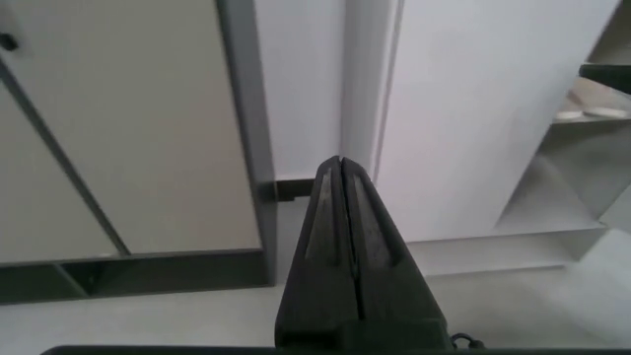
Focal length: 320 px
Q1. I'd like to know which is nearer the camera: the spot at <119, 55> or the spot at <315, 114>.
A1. In the comparison between the spot at <119, 55> and the spot at <315, 114>, the closer to the camera is the spot at <119, 55>.

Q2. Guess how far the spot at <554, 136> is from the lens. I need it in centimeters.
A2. Measured from the camera, the spot at <554, 136> is 57.3 centimetres away.

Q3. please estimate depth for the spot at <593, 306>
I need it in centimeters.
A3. Looking through the camera, the spot at <593, 306> is about 51.5 centimetres away.

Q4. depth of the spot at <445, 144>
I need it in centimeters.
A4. The spot at <445, 144> sits 35.8 centimetres from the camera.

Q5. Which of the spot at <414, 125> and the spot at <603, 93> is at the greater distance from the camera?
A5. Seen from the camera, of the spot at <414, 125> and the spot at <603, 93> the further one is the spot at <603, 93>.

